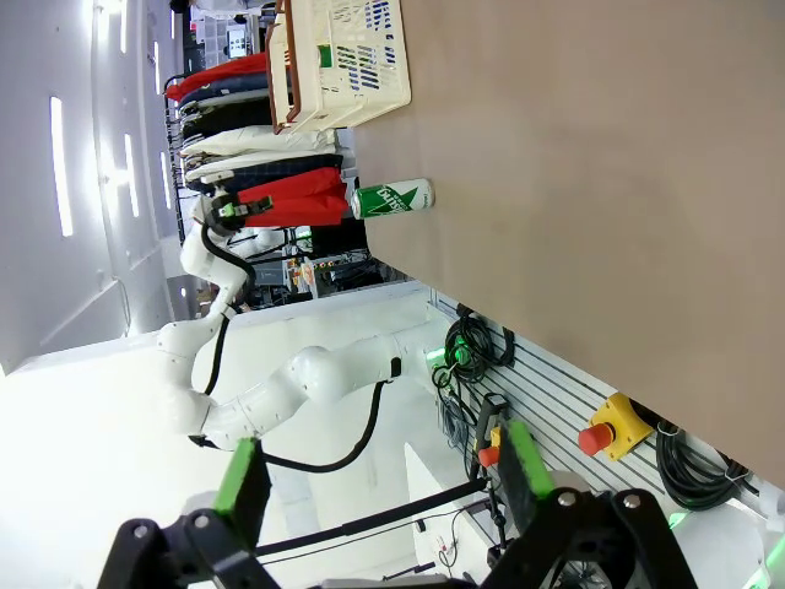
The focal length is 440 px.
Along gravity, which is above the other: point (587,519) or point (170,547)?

point (170,547)

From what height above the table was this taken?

about 32.1 centimetres

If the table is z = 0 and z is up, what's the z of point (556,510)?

about 25.8 centimetres

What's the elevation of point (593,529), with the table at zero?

about 25.1 centimetres

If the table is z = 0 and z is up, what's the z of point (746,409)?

about 0.0 centimetres

